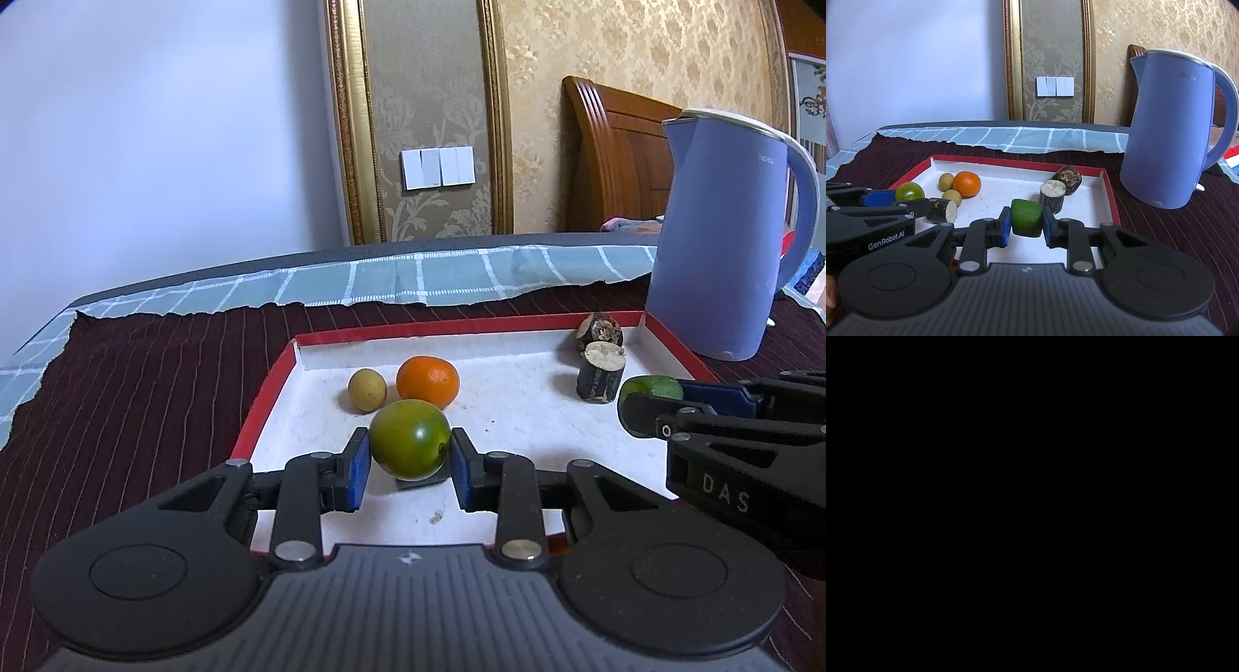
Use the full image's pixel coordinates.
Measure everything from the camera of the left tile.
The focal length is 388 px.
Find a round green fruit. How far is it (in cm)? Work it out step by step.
Location: (410, 440)
Edges: (410, 398), (410, 480)
Apparent size = 480 - 398 = 82 px
Physical size ≈ 3.2 cm
Depth = focal length × physical size / apparent size = 388 × 3.2 / 82 = 15.1 cm
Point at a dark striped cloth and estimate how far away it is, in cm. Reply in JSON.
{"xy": [129, 393], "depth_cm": 31.2}
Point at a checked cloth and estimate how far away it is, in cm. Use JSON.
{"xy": [413, 279], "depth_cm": 48.7}
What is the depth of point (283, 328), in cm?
39.6
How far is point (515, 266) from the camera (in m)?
0.495
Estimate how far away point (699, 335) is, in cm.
29.7
